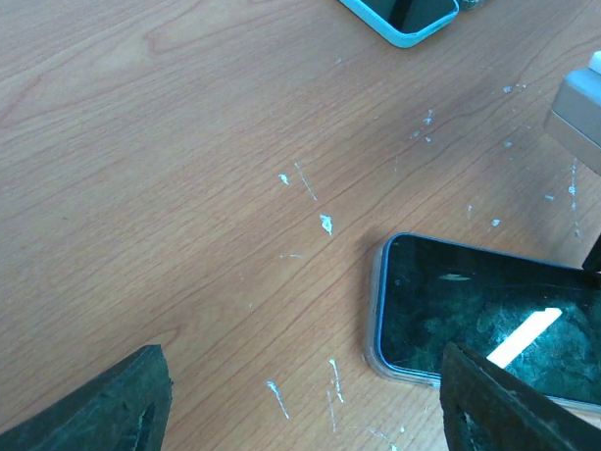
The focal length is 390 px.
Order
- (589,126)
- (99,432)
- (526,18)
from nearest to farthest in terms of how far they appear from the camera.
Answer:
(99,432)
(589,126)
(526,18)

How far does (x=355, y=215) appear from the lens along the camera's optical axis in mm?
230

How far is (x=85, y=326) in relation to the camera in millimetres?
184

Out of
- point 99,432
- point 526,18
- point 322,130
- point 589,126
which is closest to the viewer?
point 99,432

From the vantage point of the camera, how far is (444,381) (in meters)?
0.092

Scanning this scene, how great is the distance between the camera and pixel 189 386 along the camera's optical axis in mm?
178

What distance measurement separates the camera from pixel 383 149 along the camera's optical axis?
25.5 cm

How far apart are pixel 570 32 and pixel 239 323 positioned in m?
0.380

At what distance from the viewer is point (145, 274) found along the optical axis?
0.652ft

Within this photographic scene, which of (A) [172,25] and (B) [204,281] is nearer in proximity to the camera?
(B) [204,281]

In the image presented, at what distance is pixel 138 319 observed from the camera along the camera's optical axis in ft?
0.619

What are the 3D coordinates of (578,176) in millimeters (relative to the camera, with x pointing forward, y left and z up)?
(268, -196, 34)

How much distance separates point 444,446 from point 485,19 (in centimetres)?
33.7

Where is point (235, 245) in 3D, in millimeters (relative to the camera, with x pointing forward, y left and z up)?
(212, 36, -11)

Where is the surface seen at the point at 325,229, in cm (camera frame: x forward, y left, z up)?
(22.3, -1.4, -0.3)

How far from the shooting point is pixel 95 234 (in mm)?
204

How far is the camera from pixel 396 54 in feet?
0.978

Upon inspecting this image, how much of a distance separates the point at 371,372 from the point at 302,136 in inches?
5.83

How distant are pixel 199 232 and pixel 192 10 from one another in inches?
7.31

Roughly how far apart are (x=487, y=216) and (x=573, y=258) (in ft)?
0.190

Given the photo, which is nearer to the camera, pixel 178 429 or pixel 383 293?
pixel 178 429

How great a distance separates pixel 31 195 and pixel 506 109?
32.1 centimetres
